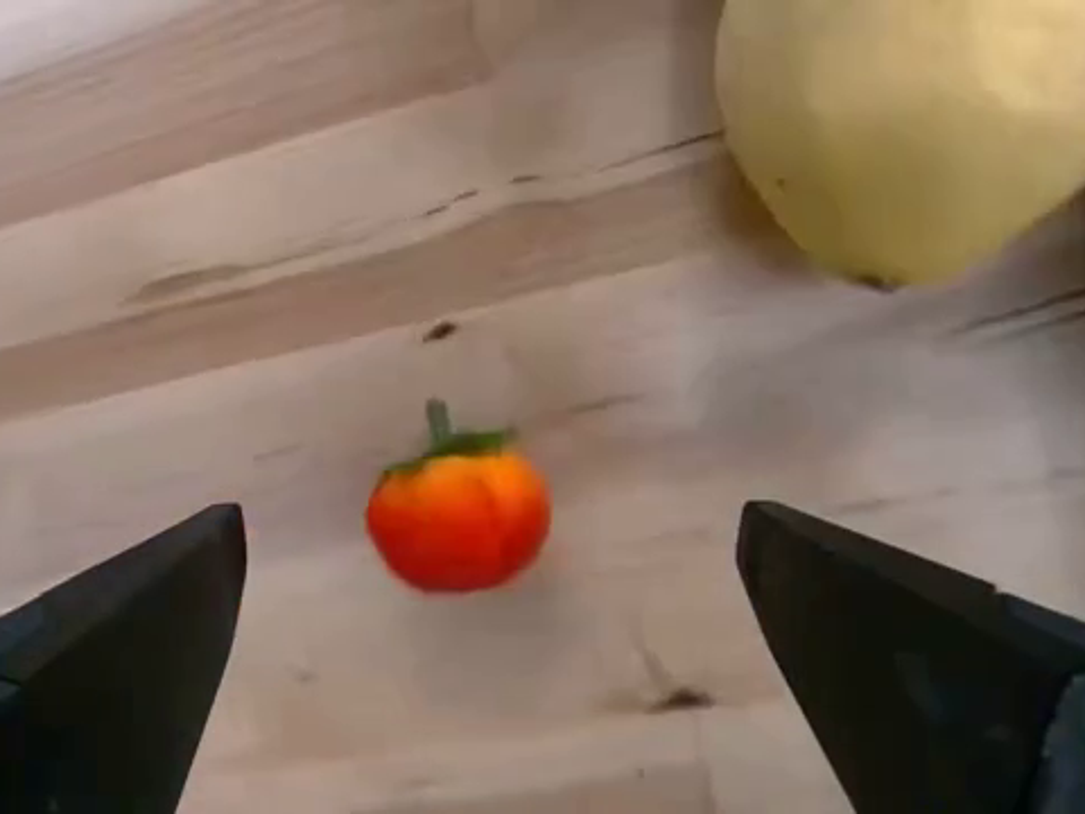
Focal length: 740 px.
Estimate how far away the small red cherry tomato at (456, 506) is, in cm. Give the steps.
True size ≈ 3.1 cm
Opposite edges: (392, 465), (535, 556)
Size in the image = √((535 − 392)² + (556 − 465)²) = 169 px
Depth = focal length × true size ÷ size in the image = 740 × 3.1 ÷ 169 = 13.6 cm
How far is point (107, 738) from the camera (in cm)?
7.0
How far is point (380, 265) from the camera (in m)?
0.155
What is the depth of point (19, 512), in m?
0.174
